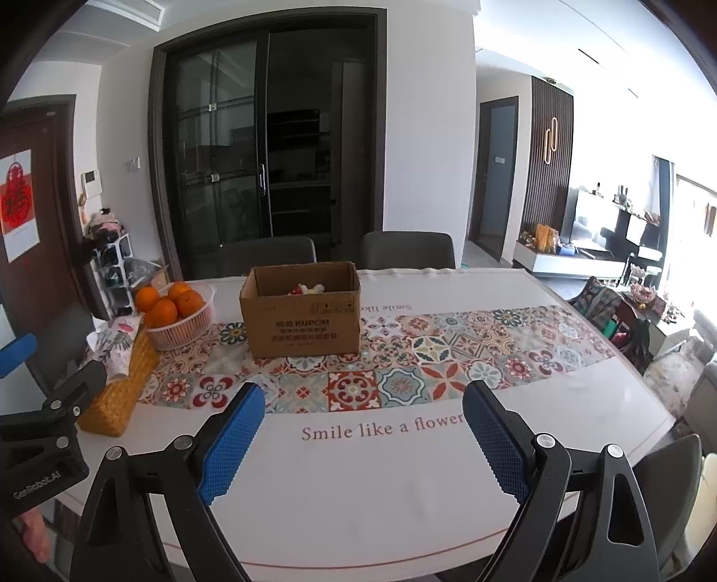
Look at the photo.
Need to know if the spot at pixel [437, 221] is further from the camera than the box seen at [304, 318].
yes
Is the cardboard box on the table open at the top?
Yes, the cardboard box is open at the top.
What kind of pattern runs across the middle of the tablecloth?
Colorful patchwork of floral tiles
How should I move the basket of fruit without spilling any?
Hold the basket by both sides and keep it level, because the fruit is piled up above the rim.
